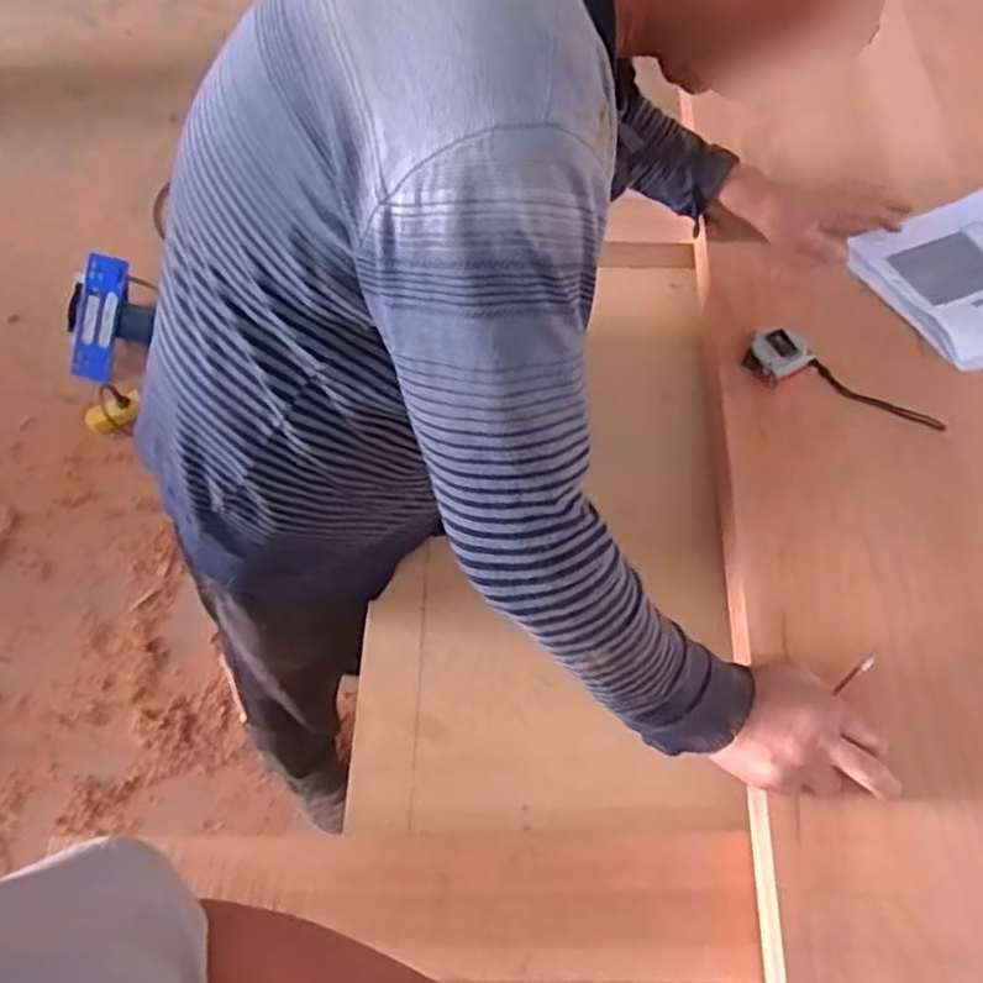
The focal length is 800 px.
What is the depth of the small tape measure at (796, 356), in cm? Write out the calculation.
Opposite edges: (743, 366), (943, 423)
Actual size ≈ 21.9 cm
Size in the image = √((943 - 743)² + (423 - 366)²) = 208 px
Depth = focal length × actual size / size in the image = 800 × 21.9 / 208 = 84.2 cm
